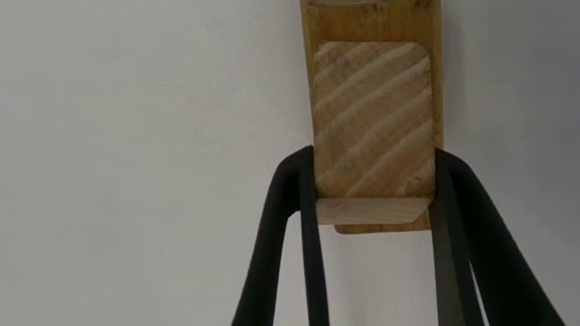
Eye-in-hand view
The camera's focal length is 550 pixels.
As far as I can tell, point [37, 130] is 0.209 m from the camera.
Ranking point [51, 279] and point [578, 112] by depth, the farther comes out as point [51, 279].
A string stretched from the triangular building block @ [370, 118] to the darker rectangular building block @ [374, 17] would measure 0.021 m.
The picture puts point [134, 261] at a depth of 0.228 m.
